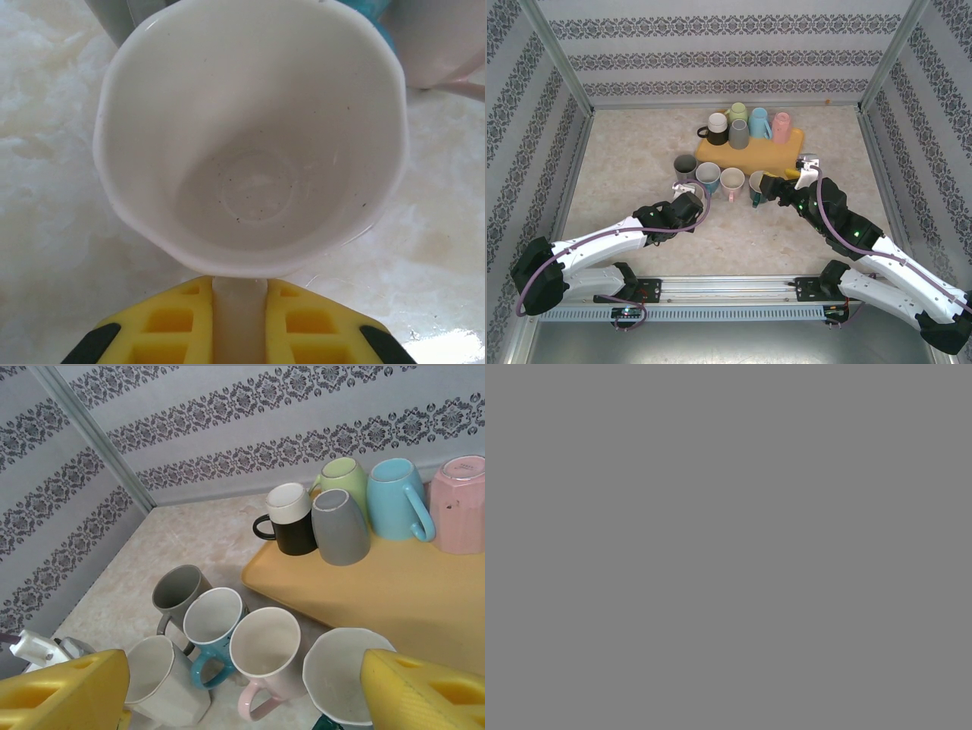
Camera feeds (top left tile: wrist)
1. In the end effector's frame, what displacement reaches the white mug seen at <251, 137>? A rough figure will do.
1 cm to the right, 3 cm up, 7 cm forward
